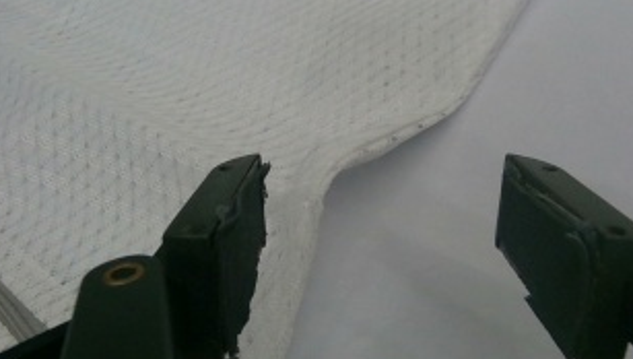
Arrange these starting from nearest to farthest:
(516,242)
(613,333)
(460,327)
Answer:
(613,333) → (516,242) → (460,327)

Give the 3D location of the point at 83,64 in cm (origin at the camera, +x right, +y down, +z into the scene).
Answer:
(-10.0, -4.9, 19.6)

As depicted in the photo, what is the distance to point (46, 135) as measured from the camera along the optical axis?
18.2cm

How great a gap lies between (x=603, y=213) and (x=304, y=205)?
7.5 cm

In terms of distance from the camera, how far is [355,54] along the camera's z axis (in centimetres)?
18.2

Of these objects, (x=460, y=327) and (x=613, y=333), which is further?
(x=460, y=327)

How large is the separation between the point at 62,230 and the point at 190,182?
0.050 meters

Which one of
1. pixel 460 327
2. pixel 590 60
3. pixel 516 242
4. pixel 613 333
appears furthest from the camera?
pixel 590 60

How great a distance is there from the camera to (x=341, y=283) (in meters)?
0.145

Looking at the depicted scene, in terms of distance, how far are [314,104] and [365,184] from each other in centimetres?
4.0

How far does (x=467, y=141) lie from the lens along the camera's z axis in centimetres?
16.1

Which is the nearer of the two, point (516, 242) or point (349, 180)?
point (516, 242)

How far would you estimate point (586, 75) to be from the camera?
0.166 m

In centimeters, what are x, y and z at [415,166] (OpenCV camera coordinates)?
(3.6, -0.5, 15.9)

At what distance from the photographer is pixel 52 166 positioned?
0.580 feet

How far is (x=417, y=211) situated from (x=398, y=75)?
5.7 cm

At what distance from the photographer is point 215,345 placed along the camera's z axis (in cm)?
7.6

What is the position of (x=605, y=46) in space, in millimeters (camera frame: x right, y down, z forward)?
(116, -53, 170)

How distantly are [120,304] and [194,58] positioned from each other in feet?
0.482

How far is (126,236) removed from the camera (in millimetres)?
159

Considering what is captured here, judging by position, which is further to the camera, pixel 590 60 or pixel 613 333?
pixel 590 60

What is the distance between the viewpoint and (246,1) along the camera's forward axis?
202 mm

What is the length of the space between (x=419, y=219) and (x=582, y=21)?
11.2cm
